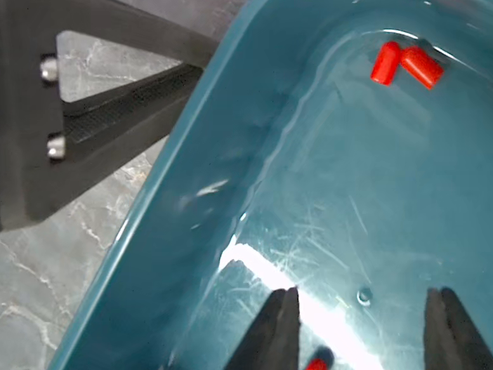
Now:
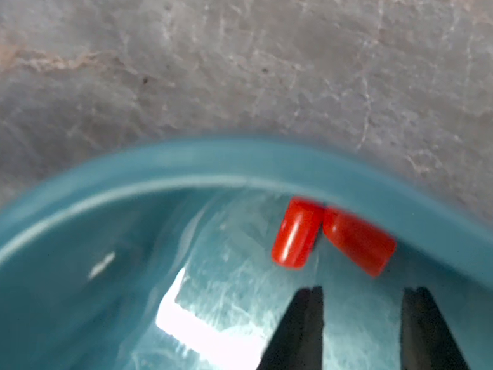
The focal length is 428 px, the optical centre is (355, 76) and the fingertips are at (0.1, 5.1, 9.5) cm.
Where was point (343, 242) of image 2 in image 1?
[412, 68]
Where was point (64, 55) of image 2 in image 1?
out of view
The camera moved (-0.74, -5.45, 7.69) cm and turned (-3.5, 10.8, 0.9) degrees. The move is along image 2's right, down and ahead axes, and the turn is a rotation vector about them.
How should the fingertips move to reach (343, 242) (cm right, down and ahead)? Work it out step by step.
Match in image 1: (412, 68)
Lens distortion: small
Without the rotation = (412, 68) rotated by (3.5, -10.8, -0.9) degrees = (331, 42)
Parallax in y = 42 - 242 = -200 px
Pixels from centre = 42 - 76 = -34 px
Depth = (focal length × move down - pixels from centre × move ahead) / parallax = (428 × (-5.45) - (-34) × 7.69) / (-200) = (-2332.6 - (-261.46)) / (-200) = -2071.14 / (-200) = 10.4 cm
Right of the camera ≈ -0.3 cm
Down from the camera ≈ 3.7 cm
Offset = (right, down, depth) - fingertips = (-0.3, 3.7, 10.4) - (0.1, 5.1, 9.5) = (-0.4, -1.4, 0.9) cm
Between the fingers? maybe
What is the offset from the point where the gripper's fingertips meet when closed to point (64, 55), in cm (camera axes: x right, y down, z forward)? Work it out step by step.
Match in image 1: out of view, so can't triangulate
Estimated depth ≈ 12.0 cm
Right of the camera = (x - centre x) × depth / focal length = (64 - 355) × 12.0 / 428 = -8.2 cm
Down from the camera = (y - centre y) × depth / focal length = (55 - 76) × 12.0 / 428 = -0.6 cm
Offset = (right, down, depth) - fingertips = (-8.2, -0.6, 12.0) - (0.1, 5.1, 9.5) = (-8.3, -5.7, 2.5) cm
Between the fingers? no
